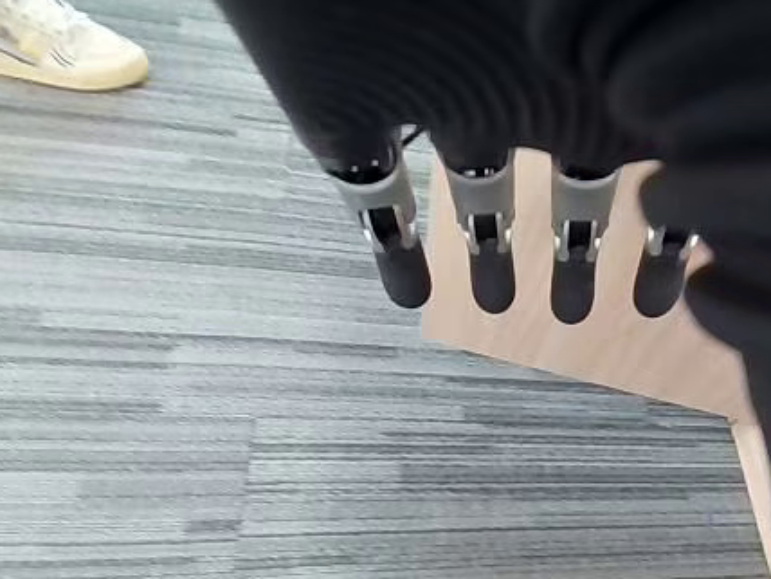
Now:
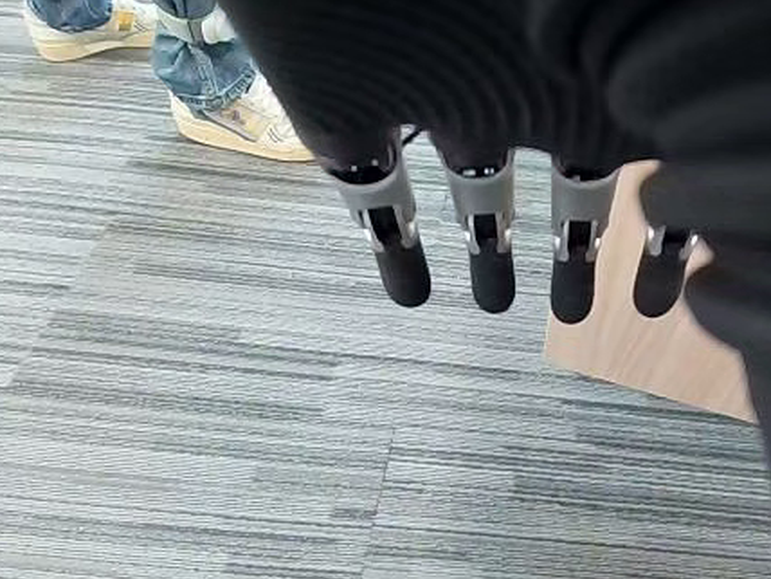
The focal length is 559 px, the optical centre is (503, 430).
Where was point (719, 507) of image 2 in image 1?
[608, 479]
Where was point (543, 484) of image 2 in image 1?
[431, 471]
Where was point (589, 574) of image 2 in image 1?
[487, 561]
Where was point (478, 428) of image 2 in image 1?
[353, 414]
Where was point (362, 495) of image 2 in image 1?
[222, 502]
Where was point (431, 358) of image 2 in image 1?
[290, 335]
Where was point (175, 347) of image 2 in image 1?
out of view
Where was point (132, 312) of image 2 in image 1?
out of view
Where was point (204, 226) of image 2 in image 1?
out of view
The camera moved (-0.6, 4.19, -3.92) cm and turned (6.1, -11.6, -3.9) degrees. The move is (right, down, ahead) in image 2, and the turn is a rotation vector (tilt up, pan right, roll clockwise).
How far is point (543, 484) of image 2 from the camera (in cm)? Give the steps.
Match in image 1: (431, 471)
Lens distortion: small
With the camera's turn undone = (431, 471) rotated by (-6.1, 11.6, 3.9) degrees = (540, 530)
Shift in y = 530 - 484 = 46 px
Pixels from centre = 530 - 430 = 100 px
Depth = (focal length * move down - pixels from centre * move ahead) / shift = (559 * 4.19 - 100 * (-3.92)) / 46 = (2342.21 - (-392)) / 46 = 2734.21 / 46 = 59.4 cm
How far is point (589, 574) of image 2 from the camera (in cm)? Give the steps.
Match in image 1: (487, 561)
Lens distortion: small
With the camera's turn undone = (487, 561) rotated by (-6.1, 11.6, 3.9) degrees = (591, 631)
Shift in y = 631 - 574 = 57 px
Pixels from centre = 631 - 430 = 201 px
Depth = (focal length * move down - pixels from centre * move ahead) / shift = (559 * 4.19 - 201 * (-3.92)) / 57 = (2342.21 - (-787.92)) / 57 = 3130.13 / 57 = 54.9 cm
